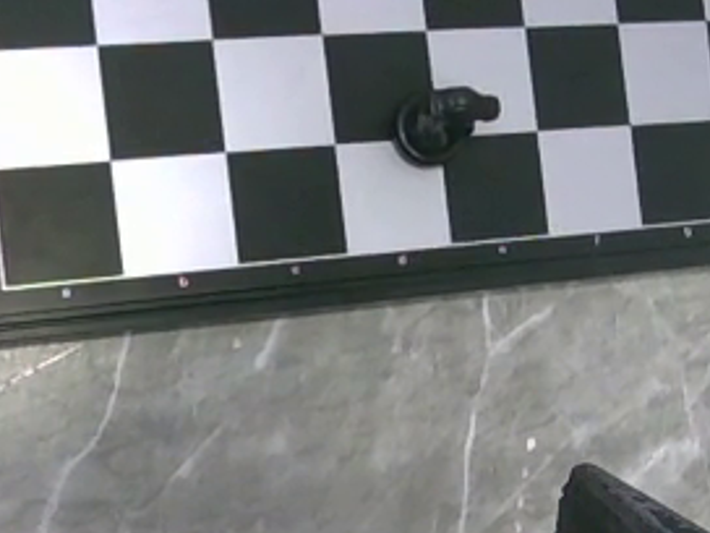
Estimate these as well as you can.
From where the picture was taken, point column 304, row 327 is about 34.4 cm away.
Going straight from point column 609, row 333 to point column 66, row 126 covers 20.3 cm.
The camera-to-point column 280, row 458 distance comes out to 33.7 cm.
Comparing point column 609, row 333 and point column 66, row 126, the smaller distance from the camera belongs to point column 66, row 126.
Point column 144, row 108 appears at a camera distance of 31.7 cm.
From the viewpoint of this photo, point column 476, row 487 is 35.5 cm away.
